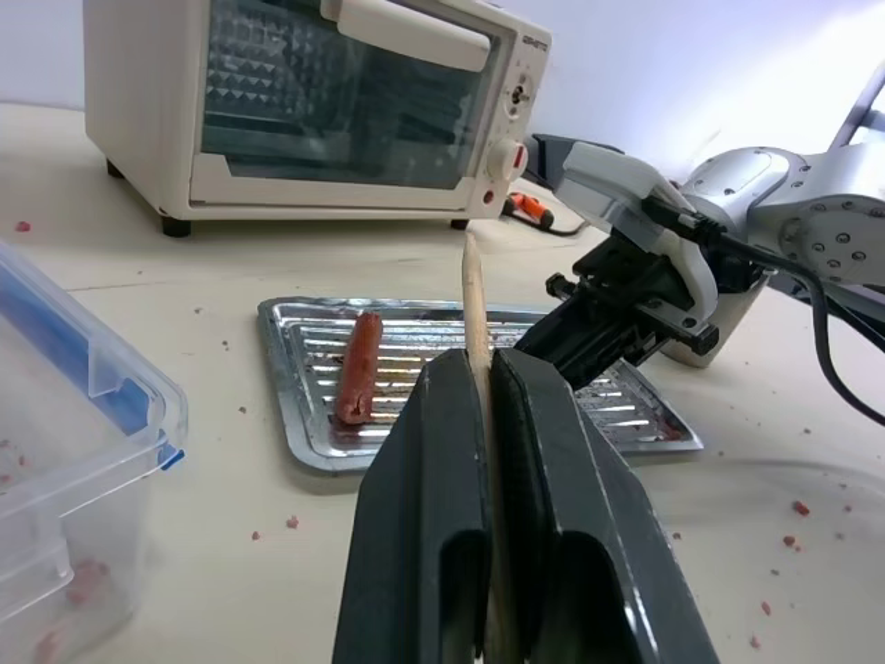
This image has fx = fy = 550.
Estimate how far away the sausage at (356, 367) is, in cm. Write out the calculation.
Actual size ≈ 1.6 cm
Opposite edges: (344, 366), (377, 370)
Size in pixels = √((377 - 344)² + (370 - 366)²) = 33 px
Distance from the camera = focal length · actual size / size in pixels = 550 · 1.6 / 33 = 26.7 cm
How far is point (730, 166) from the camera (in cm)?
30.3
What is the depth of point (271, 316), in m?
0.297
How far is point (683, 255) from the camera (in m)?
0.255
